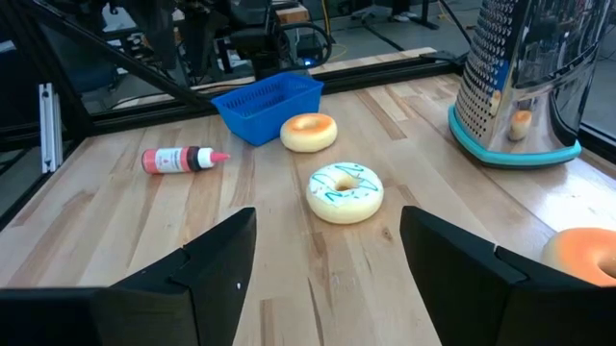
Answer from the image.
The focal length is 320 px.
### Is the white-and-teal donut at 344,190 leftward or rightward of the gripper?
Right.

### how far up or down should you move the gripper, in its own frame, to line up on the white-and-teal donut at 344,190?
8.5 cm down.

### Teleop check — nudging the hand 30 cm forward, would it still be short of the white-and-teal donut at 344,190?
No.

